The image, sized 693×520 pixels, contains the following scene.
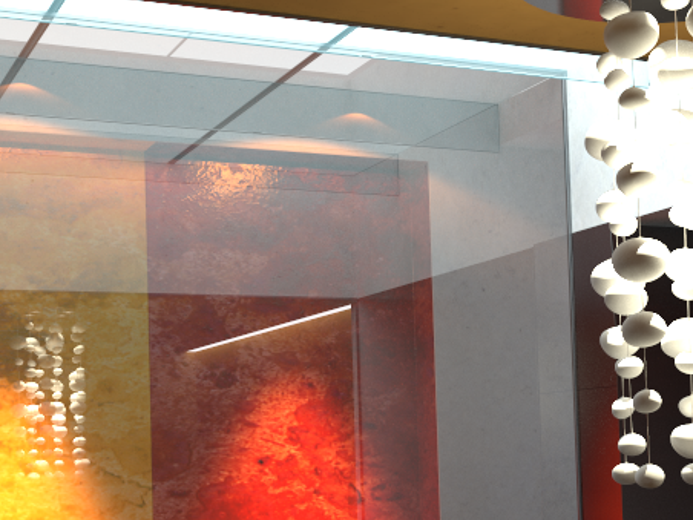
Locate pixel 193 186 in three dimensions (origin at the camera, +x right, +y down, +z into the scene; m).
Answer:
(-0.87, -0.42, 7.94)

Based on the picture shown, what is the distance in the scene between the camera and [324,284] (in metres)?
8.17

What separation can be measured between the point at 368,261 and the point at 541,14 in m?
3.99

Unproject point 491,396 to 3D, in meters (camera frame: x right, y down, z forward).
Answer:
(0.91, 0.86, 8.51)

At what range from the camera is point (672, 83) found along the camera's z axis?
3.68 m

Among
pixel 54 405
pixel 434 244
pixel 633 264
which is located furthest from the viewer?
pixel 434 244

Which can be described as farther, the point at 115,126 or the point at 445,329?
the point at 445,329

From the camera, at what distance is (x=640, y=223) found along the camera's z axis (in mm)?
8472

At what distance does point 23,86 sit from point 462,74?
8.99 ft

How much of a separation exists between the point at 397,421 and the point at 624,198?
14.8ft

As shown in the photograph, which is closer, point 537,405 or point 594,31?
point 594,31

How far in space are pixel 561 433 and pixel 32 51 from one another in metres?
3.96

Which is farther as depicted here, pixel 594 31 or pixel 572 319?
pixel 572 319

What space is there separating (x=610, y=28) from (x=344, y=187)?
4.81 m

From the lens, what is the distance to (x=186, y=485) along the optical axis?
7.66 meters

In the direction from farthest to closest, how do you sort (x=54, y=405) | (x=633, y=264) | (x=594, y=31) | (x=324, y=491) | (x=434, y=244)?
(x=434, y=244), (x=324, y=491), (x=54, y=405), (x=594, y=31), (x=633, y=264)

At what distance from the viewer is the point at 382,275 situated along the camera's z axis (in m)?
8.33

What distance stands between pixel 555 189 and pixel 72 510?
146 inches

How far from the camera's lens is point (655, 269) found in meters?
3.46

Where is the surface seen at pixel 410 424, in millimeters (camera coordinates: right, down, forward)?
(389, 1003, 8258)

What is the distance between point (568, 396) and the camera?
8729mm

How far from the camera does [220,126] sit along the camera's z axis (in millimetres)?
8056

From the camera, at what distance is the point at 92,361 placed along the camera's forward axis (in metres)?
7.56
